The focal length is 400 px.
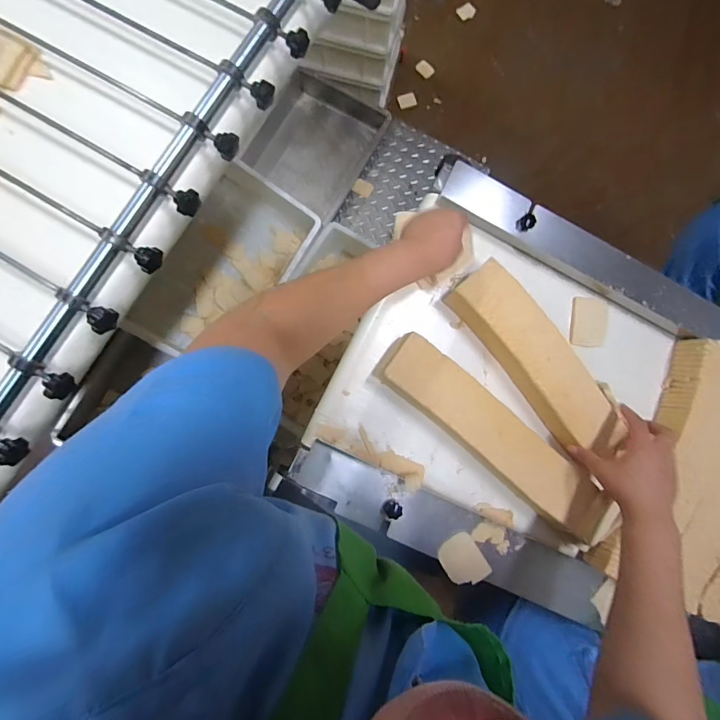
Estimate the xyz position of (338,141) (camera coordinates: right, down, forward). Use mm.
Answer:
(-85, -862, 1574)

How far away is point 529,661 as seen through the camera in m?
0.600

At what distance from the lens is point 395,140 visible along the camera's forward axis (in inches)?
60.80

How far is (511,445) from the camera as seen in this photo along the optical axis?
546mm

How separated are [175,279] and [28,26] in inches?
31.85

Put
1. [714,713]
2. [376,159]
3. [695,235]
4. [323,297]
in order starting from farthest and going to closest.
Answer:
[376,159], [695,235], [714,713], [323,297]

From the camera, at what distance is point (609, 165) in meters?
1.765

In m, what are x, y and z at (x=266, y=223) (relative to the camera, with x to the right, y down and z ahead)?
(-0.338, -0.495, 1.449)

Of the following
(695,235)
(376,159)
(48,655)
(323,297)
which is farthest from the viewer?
(376,159)

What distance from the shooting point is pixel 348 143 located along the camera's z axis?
157.3 cm

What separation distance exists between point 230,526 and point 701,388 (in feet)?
2.253

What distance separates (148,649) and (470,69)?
2.300m

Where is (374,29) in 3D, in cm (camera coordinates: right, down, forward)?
(4.6, -104.9, 126.5)

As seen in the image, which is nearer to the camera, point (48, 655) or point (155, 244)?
point (48, 655)

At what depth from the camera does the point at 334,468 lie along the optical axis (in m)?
0.559

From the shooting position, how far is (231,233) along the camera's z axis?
1404 mm

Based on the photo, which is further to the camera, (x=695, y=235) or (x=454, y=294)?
(x=695, y=235)

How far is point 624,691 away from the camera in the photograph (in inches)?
15.50

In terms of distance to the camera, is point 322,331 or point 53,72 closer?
point 322,331

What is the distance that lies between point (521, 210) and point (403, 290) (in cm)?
22.8

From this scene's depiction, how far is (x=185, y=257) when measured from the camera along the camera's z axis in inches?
53.08

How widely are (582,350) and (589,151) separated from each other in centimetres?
159.2

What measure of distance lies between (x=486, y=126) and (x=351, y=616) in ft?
7.220
